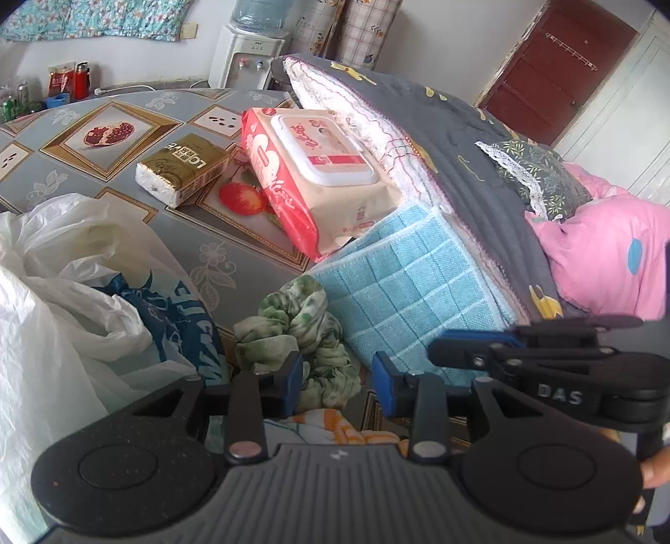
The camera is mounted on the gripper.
What's the camera depth reading for the surface at (415, 220), in centimeters?
27.3
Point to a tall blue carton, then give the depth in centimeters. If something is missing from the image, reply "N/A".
N/A
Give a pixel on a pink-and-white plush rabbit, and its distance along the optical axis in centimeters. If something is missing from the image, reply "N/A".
N/A
